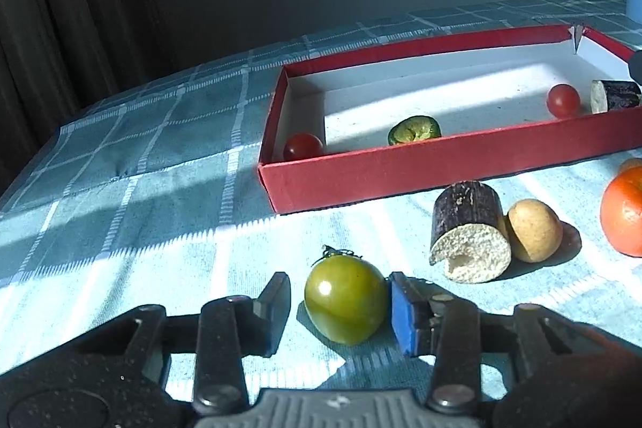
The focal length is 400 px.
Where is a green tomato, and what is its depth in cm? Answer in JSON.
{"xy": [345, 299], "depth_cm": 13.4}
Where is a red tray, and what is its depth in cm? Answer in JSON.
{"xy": [477, 158], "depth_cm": 21.3}
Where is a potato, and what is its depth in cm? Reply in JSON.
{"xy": [534, 230], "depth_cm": 15.7}
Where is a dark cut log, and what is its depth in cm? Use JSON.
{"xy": [468, 230], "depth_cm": 15.4}
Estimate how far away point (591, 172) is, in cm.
21.0
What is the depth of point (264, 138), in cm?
24.6
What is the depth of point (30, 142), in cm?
67.1
